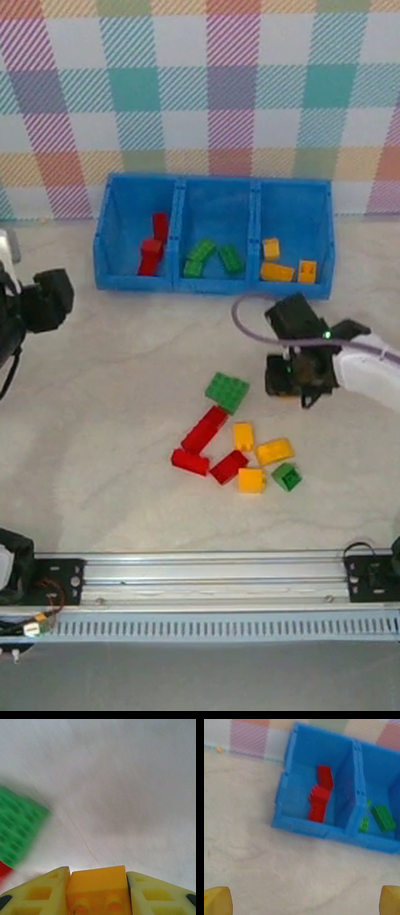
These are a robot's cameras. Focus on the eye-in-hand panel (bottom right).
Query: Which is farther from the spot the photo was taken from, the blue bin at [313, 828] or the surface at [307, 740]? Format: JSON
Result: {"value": "surface at [307, 740]"}
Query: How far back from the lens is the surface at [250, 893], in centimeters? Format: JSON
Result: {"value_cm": 41.0}
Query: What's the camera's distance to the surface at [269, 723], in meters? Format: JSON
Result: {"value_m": 0.544}
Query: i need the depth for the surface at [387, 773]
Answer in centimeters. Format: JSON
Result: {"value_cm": 60.4}
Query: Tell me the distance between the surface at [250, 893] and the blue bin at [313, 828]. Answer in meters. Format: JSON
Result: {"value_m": 0.163}
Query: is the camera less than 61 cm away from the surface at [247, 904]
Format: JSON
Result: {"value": true}
